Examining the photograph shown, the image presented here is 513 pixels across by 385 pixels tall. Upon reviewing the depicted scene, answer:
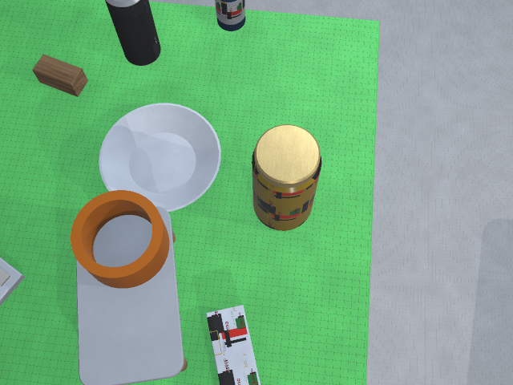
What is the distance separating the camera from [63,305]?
0.712 meters

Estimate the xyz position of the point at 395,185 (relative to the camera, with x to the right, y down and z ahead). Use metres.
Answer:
(0.394, -0.019, 1.656)

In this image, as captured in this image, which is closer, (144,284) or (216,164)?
(144,284)

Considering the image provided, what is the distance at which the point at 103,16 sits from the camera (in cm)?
87.7

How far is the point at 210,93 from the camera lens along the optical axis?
825 mm

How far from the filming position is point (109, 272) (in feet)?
1.998

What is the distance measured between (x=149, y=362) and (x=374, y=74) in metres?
0.498

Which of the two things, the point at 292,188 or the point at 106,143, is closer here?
the point at 292,188

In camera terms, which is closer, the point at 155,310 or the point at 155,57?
the point at 155,310

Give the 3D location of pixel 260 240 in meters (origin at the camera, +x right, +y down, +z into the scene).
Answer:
(0.005, 0.061, 0.742)

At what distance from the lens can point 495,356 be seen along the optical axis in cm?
147.6

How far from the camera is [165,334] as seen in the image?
0.632 metres

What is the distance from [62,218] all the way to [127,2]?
286mm

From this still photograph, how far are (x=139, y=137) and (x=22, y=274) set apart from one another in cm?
23.1

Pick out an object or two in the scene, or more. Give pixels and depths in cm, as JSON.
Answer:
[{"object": "plate", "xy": [161, 155], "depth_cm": 78.4}]

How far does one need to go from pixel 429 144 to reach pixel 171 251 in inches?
47.88

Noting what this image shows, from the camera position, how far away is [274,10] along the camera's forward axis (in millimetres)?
1893

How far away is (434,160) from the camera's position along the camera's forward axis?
168.4cm
